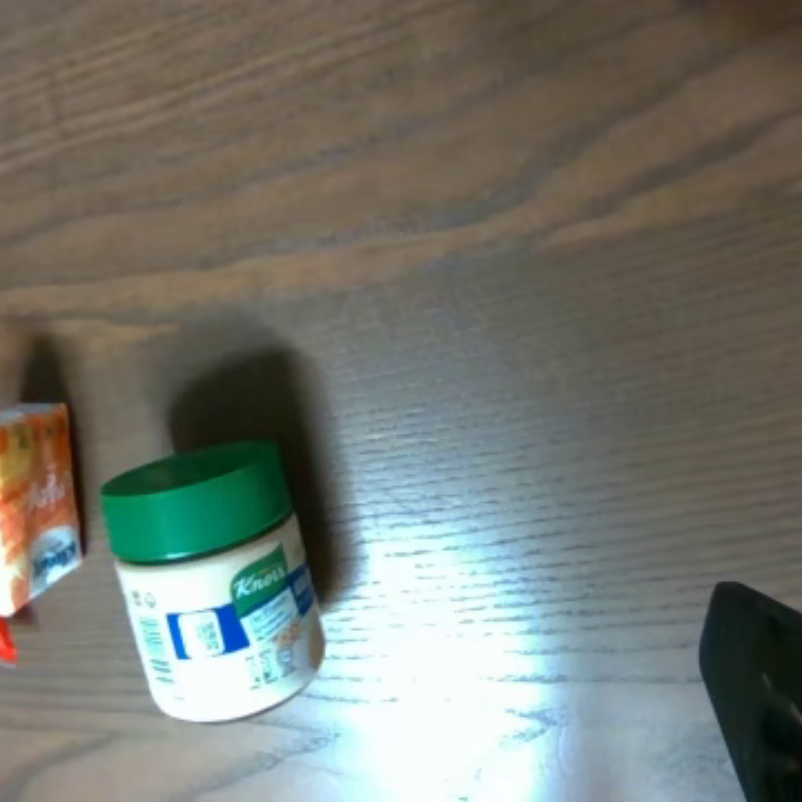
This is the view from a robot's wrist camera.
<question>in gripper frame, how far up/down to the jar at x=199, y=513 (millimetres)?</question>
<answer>Down: 58 millimetres.</answer>
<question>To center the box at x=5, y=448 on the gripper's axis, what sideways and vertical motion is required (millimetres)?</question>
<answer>Left: 121 millimetres and down: 61 millimetres.</answer>
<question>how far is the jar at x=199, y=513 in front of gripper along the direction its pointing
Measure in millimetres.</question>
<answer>About 123 millimetres.</answer>
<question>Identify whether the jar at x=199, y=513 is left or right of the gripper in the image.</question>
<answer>Left.</answer>
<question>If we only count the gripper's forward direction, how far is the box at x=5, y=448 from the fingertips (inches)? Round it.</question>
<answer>About 7 inches.</answer>
